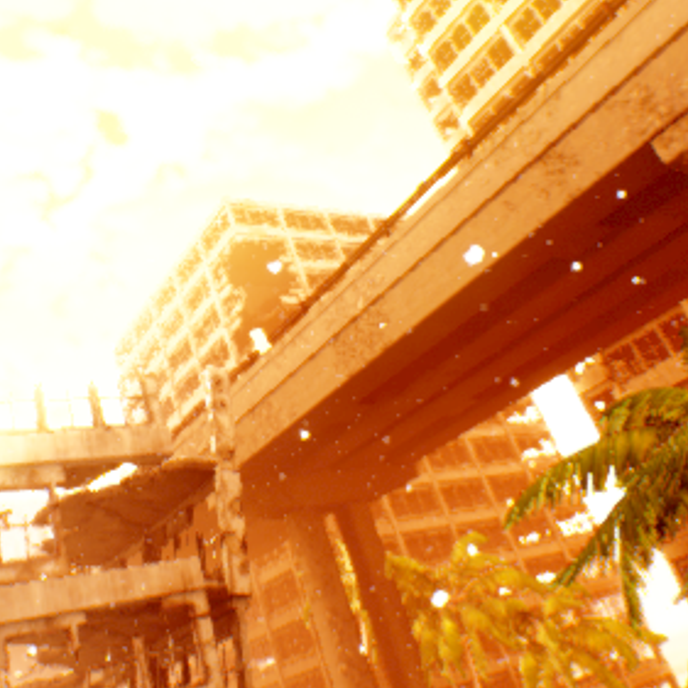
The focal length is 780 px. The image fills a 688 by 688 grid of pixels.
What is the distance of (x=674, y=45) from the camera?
19.1 metres

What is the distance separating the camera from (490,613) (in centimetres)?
3683

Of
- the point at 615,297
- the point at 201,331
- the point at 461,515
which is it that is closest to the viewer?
the point at 615,297

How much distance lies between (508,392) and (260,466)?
11103 mm

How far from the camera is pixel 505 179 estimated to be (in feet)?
74.1

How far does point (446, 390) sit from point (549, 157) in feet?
44.4

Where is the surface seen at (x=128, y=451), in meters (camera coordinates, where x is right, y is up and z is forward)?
(-5.30, -2.58, 18.84)

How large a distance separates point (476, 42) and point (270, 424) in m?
27.1

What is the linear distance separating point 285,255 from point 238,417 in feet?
117

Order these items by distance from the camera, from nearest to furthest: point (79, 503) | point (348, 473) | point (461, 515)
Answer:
point (79, 503) < point (348, 473) < point (461, 515)

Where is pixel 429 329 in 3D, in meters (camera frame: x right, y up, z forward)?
(2.56, 0.61, 26.53)

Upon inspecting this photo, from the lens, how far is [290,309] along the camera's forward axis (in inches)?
2455

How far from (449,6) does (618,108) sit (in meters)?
34.1

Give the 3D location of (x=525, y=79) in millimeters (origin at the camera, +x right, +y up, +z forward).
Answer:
(9870, 15043, 45124)

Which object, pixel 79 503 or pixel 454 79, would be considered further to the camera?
pixel 454 79

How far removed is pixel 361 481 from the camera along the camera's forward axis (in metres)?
39.8

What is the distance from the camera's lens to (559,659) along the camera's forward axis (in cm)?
3325

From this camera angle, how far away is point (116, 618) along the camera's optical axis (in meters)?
19.5

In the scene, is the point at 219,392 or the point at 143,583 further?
the point at 219,392

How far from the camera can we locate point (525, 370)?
1375 inches

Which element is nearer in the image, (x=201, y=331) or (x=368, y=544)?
(x=368, y=544)

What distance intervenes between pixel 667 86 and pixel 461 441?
46.3m

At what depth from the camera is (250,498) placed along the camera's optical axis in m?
35.5
